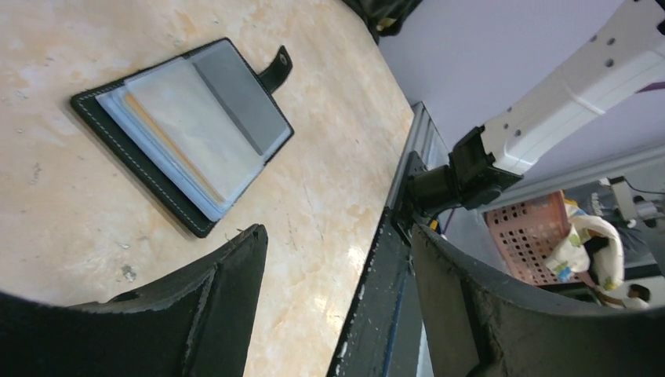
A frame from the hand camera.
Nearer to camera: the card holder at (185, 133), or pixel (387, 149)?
The card holder at (185, 133).

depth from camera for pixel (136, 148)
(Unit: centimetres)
About 19cm.

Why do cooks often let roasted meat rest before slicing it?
Resting helps the meat hold on to its juices when it's cut.

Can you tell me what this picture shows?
A robot gripper's dark fingers hover near a speckled tabletop holding an open dark-edged holder with clear sleeves, with a white robot arm and a pinkish basket off to the right.

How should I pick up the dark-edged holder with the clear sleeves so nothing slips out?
Grip it by the edges and keep it level.

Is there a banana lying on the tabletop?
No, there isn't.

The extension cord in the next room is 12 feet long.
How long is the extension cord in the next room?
12 feet

